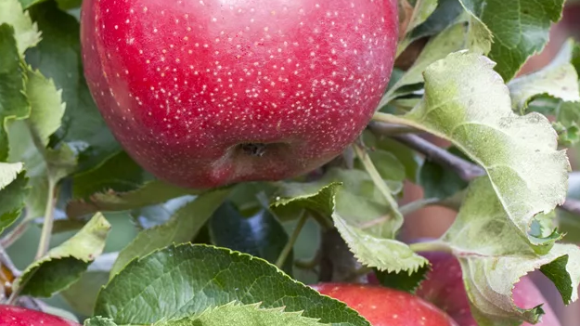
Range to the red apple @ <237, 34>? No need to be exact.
16 inches.
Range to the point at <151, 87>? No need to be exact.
17 inches.
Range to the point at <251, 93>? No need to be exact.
17 inches.
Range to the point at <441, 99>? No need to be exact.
17 inches.
